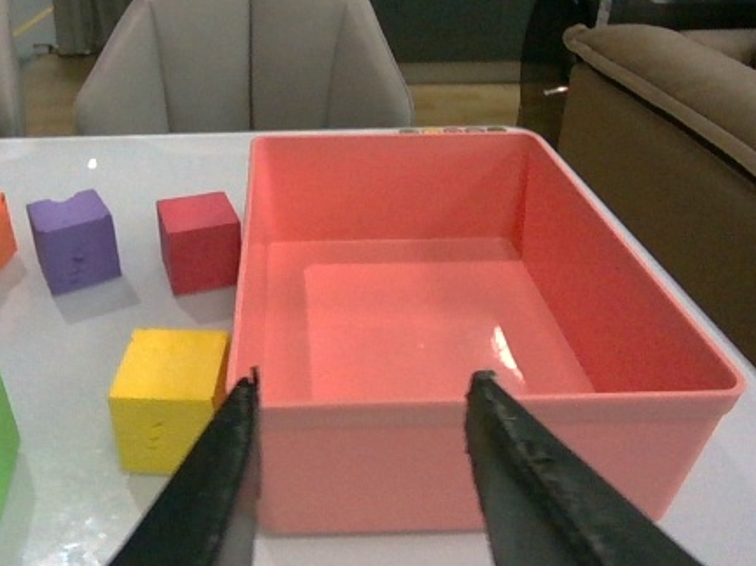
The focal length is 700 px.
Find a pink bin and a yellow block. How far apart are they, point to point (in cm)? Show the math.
Pink bin: at (412, 261), depth ≈ 61.5 cm
Yellow block: at (168, 383), depth ≈ 39.1 cm
Difference across the image ≈ 19.1 cm
Depth difference = 61.5 − 39.1 = 22.4 cm
Straight-line distance = √(difference across the image² + depth difference²) = √(19.1² + 22.4²) = 29.4 cm
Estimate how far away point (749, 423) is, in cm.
44.5
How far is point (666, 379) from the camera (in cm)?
38.5
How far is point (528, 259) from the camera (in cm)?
60.0
